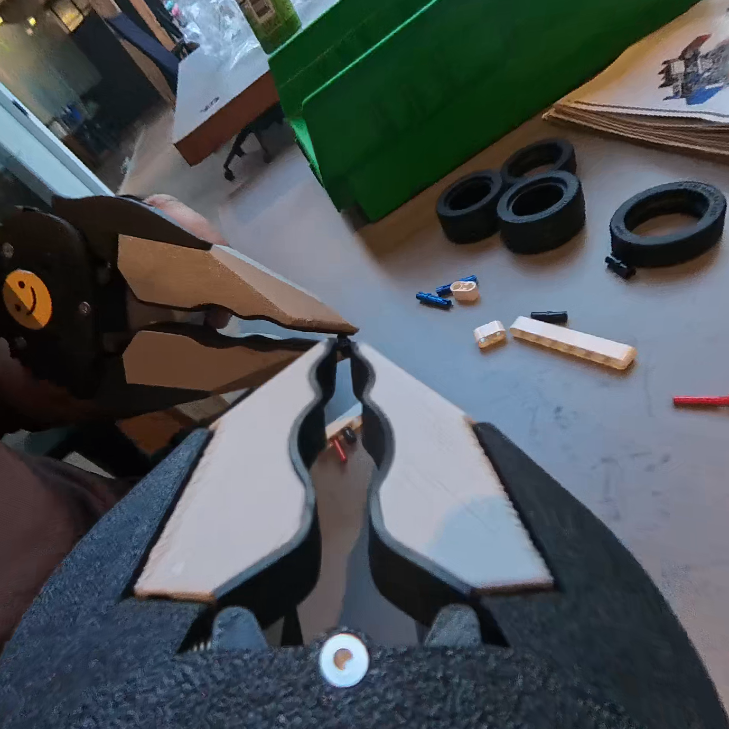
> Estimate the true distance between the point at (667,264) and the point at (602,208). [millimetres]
59 mm
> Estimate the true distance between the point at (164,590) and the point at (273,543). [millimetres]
17 mm
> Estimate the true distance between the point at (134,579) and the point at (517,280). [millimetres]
229 mm
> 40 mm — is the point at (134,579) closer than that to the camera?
no
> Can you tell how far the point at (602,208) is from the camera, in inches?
9.6 in
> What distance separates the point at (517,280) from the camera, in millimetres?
241 mm
